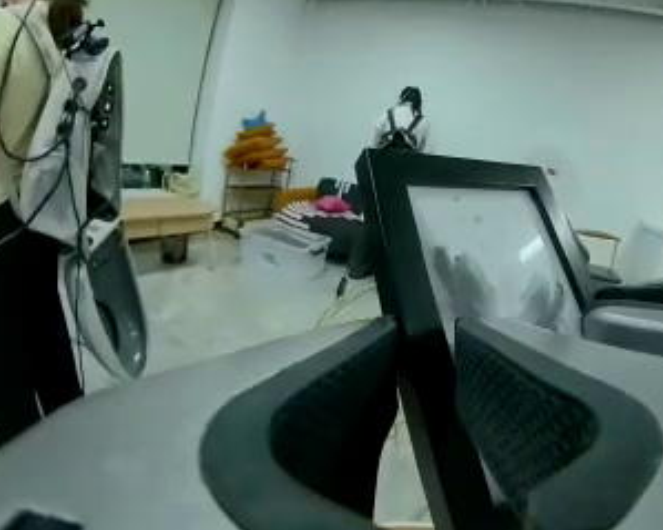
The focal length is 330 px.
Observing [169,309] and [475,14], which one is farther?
[475,14]

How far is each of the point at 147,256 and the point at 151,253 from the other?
64 millimetres

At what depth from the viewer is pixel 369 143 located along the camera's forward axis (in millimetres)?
3068

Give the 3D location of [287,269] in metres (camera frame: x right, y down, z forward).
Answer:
(-0.311, 0.035, 2.470)

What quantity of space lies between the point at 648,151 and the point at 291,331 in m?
2.966

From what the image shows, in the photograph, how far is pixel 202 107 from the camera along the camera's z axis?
9.098ft

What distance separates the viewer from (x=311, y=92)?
322.2cm

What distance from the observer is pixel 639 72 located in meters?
1.672

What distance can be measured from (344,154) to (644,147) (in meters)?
2.772

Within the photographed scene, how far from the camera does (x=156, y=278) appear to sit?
2.219 m

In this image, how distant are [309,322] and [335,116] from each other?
212.7cm

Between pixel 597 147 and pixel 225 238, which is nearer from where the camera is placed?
pixel 597 147

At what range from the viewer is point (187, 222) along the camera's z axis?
2.189m

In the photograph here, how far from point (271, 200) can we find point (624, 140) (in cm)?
349.7

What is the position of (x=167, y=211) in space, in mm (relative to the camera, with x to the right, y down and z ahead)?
(-1042, -290, 2118)

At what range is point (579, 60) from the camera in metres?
1.902

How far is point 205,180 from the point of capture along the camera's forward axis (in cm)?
297.6

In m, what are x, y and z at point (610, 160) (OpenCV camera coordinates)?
(2.235, -0.724, 2.026)

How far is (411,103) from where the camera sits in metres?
2.186

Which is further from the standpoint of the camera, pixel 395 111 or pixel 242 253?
pixel 242 253

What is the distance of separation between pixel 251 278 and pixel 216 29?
7.081ft
